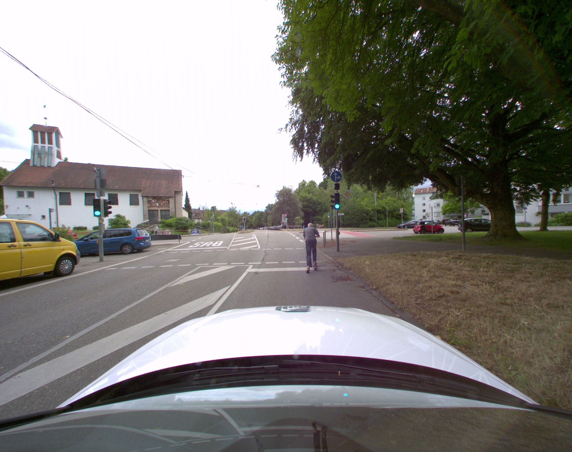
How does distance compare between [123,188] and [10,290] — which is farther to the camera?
[123,188]

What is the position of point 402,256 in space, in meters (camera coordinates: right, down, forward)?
(3.80, 1.06, 7.21)

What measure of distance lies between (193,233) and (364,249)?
96.5 ft

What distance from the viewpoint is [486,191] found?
1278 centimetres

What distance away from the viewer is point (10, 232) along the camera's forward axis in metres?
5.92

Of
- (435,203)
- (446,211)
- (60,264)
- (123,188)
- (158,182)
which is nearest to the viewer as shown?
(60,264)

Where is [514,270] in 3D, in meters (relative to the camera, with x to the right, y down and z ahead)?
(5.01, 1.00, 4.78)

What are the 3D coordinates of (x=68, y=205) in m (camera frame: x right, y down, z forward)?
(-38.77, -3.28, 37.41)

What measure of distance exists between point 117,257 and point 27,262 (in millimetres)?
6195

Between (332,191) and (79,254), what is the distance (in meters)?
39.8

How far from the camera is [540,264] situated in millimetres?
4876

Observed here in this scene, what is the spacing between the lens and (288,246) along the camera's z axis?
1501 cm

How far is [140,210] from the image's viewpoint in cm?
4189

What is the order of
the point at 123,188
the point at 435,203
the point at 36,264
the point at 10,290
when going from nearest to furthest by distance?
1. the point at 10,290
2. the point at 36,264
3. the point at 123,188
4. the point at 435,203

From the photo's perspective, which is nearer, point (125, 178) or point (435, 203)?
point (125, 178)

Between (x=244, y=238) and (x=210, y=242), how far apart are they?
3880 millimetres

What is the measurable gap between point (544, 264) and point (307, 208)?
55.8 metres

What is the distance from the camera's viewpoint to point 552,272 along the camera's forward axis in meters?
4.18

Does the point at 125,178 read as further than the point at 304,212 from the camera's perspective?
No

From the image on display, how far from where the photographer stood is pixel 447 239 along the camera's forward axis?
13392 mm

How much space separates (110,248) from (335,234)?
20.7 metres

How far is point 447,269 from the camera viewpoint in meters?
5.05

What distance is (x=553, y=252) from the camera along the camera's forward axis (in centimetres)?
733
